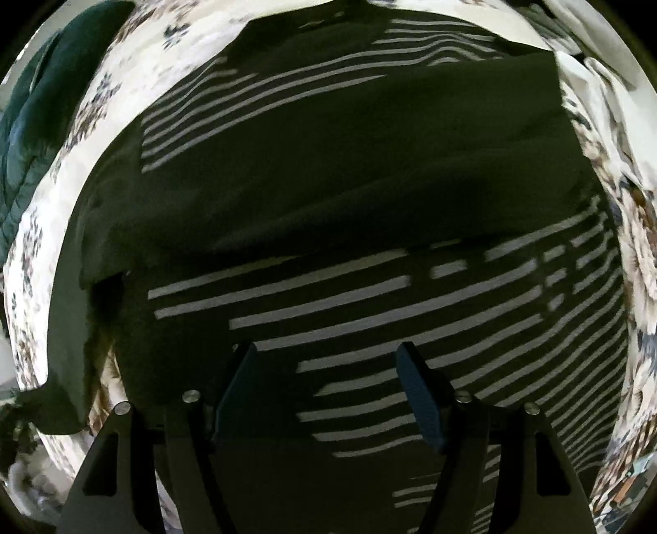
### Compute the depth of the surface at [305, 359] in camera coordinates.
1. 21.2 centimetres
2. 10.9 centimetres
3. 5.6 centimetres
1

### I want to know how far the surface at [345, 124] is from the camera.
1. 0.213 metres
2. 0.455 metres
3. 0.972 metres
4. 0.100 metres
1

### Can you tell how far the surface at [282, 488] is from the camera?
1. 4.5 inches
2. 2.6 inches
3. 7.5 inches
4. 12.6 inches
3

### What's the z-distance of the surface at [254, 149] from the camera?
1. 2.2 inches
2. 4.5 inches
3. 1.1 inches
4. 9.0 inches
4

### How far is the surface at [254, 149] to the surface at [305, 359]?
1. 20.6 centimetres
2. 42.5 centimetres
1

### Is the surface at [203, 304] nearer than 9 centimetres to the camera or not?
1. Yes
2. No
2

